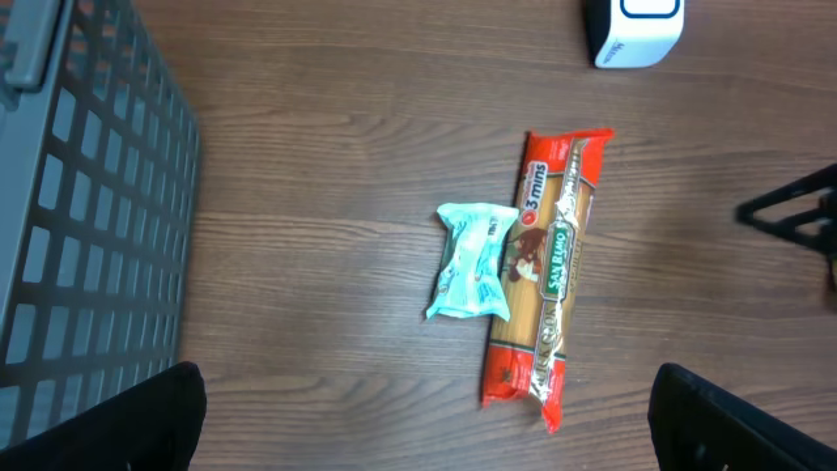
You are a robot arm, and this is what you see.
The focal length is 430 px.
Q1. How far left or right should I steer the arm to line up with the grey basket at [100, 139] (cm)? Answer in JSON. Use signs: + is right.
A1. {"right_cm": -19}

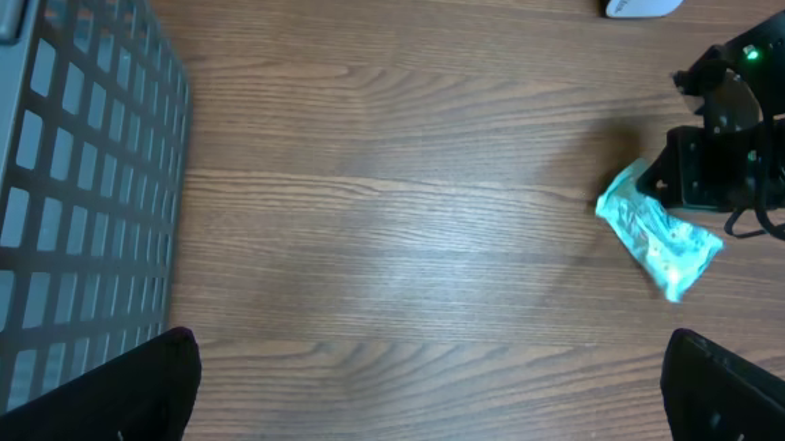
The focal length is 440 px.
Q2. How far left or right should I steer the arm to line up with the grey basket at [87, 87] (cm)? Answer in JSON. Use signs: + is right.
A2. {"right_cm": -19}

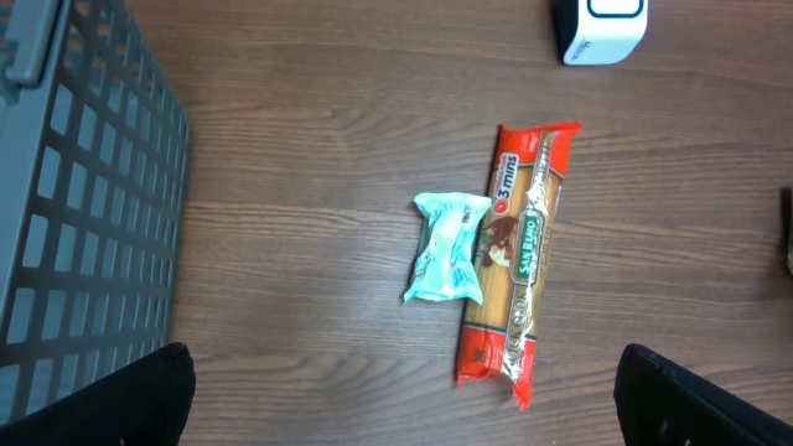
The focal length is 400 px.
Q3. How far left or right should I steer the arm to line up with the grey basket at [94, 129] (cm)? Answer in JSON. Positive means right.
A3. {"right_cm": -20}

